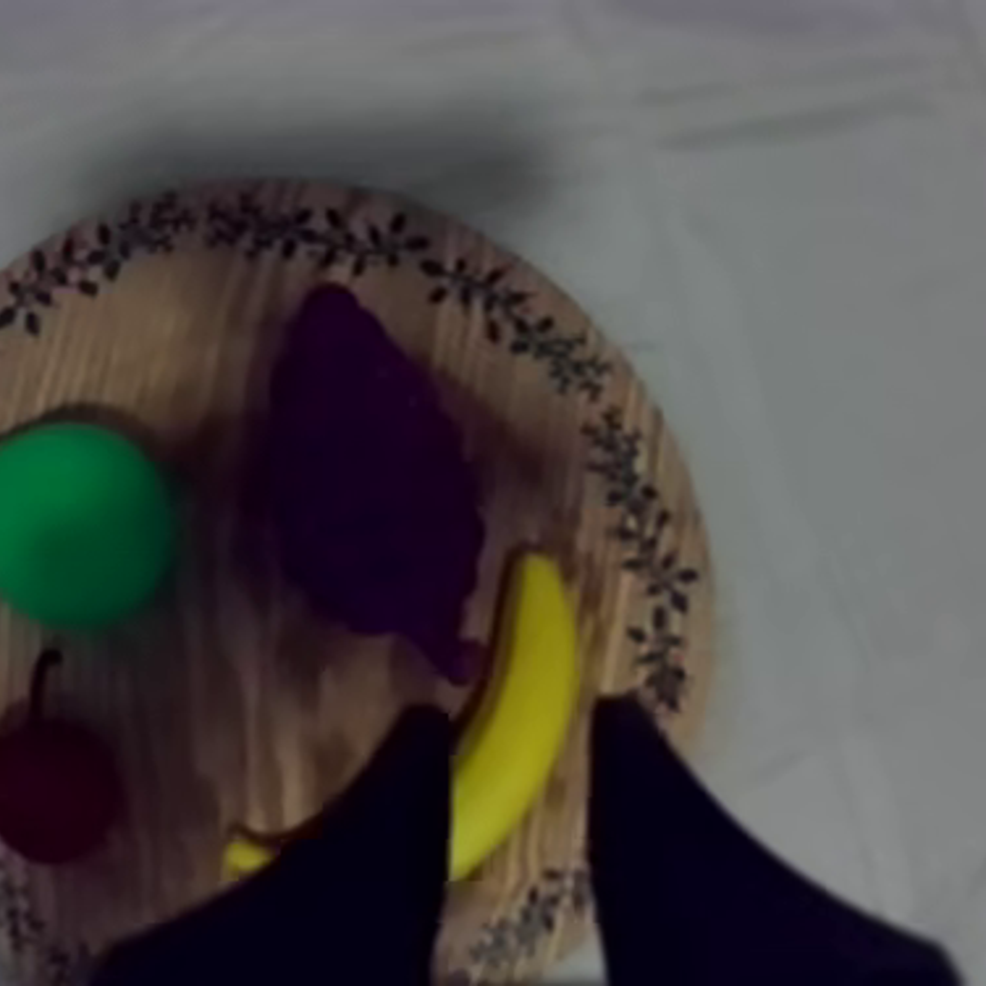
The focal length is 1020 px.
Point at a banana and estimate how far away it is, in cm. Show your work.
Location: (533, 643)
Edges: (471, 872), (560, 584)
Span in the image = √((560 - 471)² + (872 - 584)²) = 301 px
Actual span ≈ 9.9 cm
Depth = focal length × actual span / span in the image = 1020 × 9.9 / 301 = 33.5 cm
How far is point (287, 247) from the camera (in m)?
0.325
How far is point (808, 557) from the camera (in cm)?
38.7
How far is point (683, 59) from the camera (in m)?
0.373
